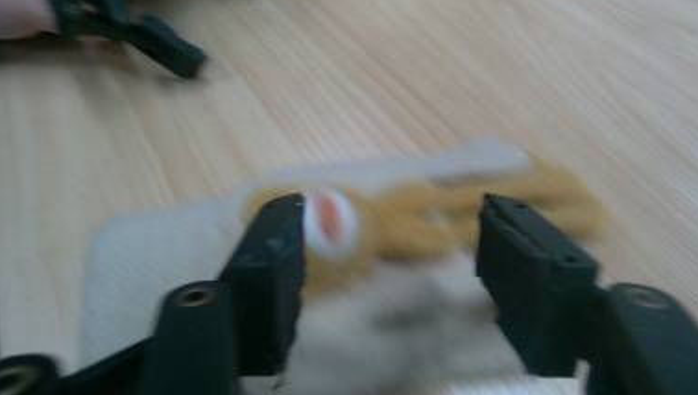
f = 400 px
- Need depth of the surface at (560, 394) from the camera. [mm]
- 145 mm
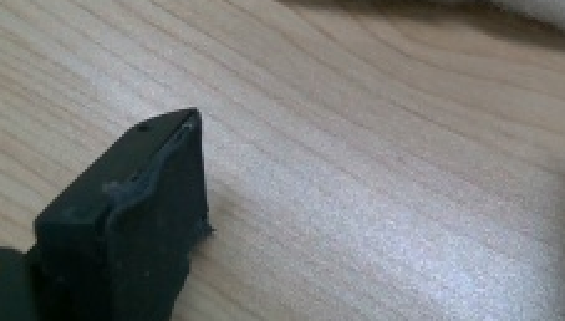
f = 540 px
- Need depth of the surface at (85, 88) from the camera. [mm]
- 126 mm
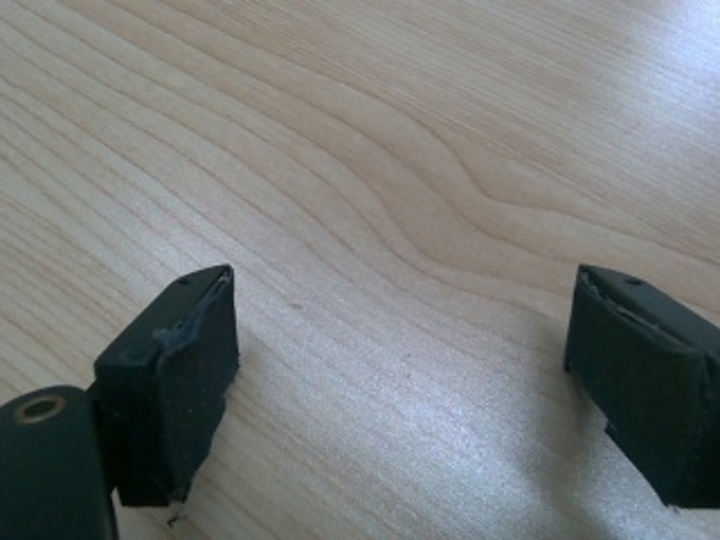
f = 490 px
- Need depth of the surface at (320, 280) from the camera. [mm]
- 118 mm
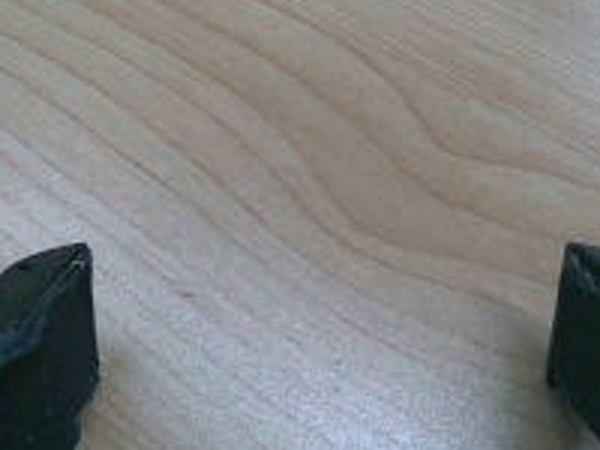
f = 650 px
- Need depth of the surface at (190, 151) from the camera. [mm]
- 128 mm
